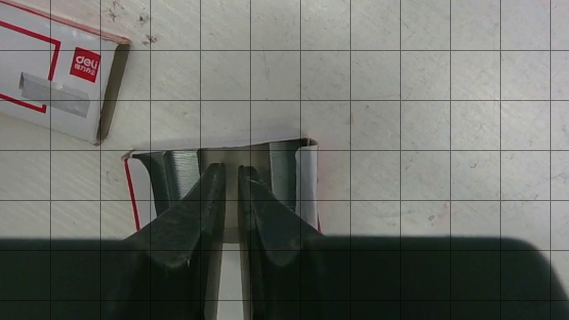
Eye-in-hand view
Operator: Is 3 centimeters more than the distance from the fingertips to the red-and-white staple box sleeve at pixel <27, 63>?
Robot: No.
